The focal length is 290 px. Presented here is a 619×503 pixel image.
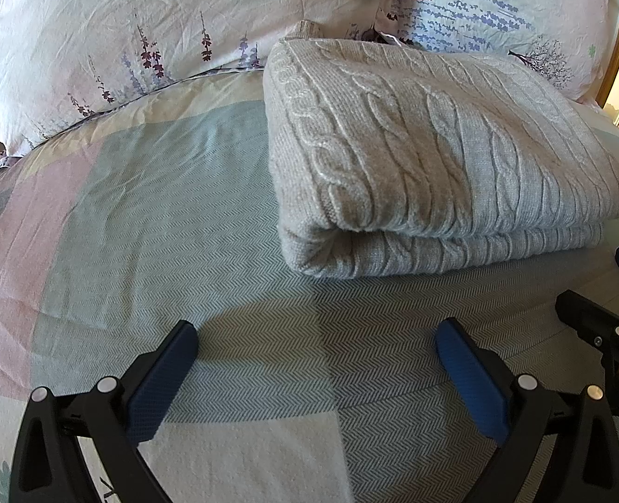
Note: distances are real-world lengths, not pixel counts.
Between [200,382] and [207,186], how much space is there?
100 millimetres

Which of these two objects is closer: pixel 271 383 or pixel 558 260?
pixel 271 383

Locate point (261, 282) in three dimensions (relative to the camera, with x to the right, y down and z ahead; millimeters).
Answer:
(-19, 12, 113)

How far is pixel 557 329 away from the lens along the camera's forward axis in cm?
9.5

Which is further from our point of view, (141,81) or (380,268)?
(141,81)

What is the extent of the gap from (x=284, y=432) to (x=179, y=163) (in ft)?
0.510

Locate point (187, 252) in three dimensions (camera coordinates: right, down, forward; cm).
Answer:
(-5.6, 0.0, 12.1)

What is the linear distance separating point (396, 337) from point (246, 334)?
56 mm

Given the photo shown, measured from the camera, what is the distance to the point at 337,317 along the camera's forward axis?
0.105 m

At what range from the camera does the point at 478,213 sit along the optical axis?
9.1cm

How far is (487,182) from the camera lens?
0.296 feet

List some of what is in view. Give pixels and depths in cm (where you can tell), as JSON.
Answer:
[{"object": "cable-knit sweater", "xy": [426, 146]}, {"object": "patchwork bedspread", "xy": [143, 230], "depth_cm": 12.8}]

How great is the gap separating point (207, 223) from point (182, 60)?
0.191 meters

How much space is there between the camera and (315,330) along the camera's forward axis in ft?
0.338

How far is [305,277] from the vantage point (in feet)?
0.378

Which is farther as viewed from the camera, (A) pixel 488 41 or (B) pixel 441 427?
(A) pixel 488 41

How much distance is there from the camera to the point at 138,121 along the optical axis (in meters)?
0.193

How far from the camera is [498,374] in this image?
61 millimetres
